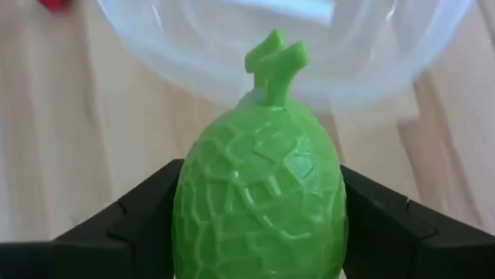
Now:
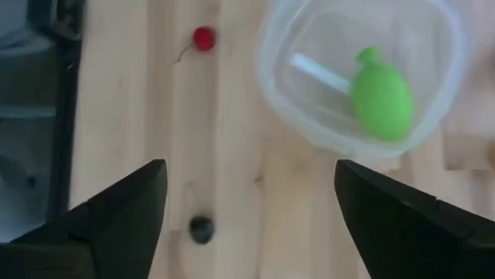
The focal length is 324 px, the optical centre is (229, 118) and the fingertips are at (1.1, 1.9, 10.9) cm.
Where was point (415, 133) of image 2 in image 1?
[425, 36]
